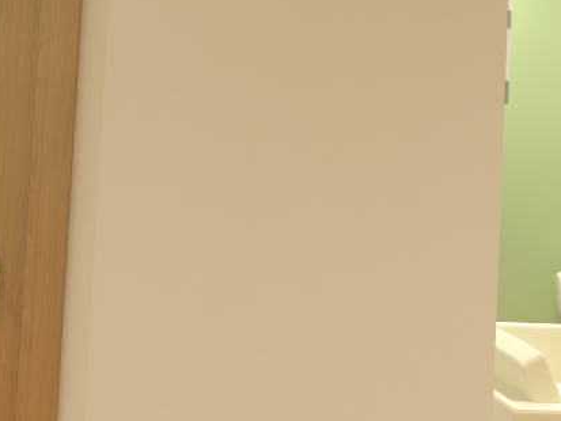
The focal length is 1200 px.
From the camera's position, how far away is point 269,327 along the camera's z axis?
9.52ft

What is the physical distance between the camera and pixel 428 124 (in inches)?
115

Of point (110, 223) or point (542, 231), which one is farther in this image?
point (542, 231)

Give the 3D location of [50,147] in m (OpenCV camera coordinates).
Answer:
(-0.54, -0.15, 2.82)

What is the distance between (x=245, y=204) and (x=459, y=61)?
63 centimetres

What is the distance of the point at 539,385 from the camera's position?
11.6 feet

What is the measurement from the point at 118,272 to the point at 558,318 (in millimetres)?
4808

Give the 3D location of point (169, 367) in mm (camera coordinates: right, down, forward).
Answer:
(-262, 366, 2883)

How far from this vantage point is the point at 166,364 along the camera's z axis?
2.88 m

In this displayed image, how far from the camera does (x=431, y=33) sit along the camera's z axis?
2916 mm

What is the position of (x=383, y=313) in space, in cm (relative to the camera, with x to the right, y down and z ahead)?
(25, 24, 293)

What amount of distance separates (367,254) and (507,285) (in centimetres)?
440

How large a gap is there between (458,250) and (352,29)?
60 cm

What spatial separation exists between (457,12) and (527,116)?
14.3 feet

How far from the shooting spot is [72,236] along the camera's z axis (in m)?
2.85

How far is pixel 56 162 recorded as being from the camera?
282 centimetres

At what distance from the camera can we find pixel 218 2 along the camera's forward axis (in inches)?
113

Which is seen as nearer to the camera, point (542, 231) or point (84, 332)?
point (84, 332)

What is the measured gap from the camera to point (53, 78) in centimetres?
281

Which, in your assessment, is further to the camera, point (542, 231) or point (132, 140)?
point (542, 231)

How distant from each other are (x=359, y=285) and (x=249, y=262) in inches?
10.7
